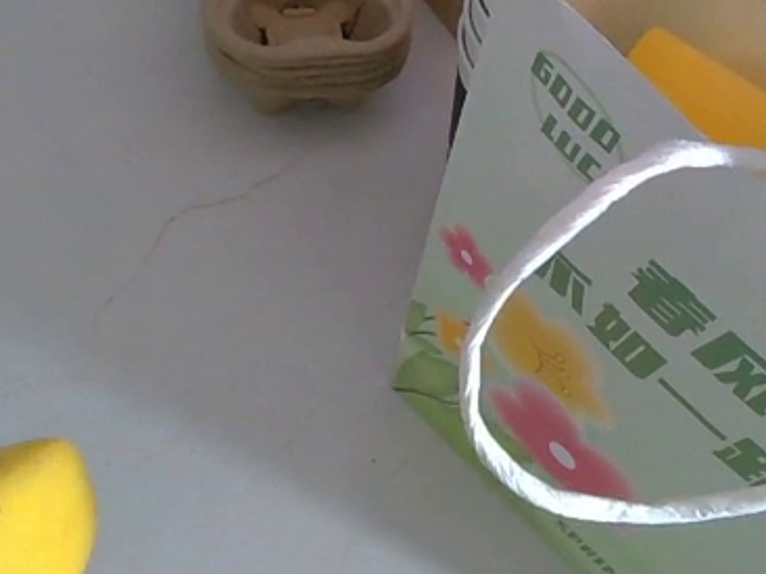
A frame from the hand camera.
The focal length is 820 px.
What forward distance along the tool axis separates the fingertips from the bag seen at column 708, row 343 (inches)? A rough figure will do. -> 3 inches
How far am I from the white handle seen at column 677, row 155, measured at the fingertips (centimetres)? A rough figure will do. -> 6 centimetres
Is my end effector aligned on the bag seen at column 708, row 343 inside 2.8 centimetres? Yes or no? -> no
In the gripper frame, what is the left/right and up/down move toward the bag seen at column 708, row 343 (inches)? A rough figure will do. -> right: 2 inches / down: 2 inches
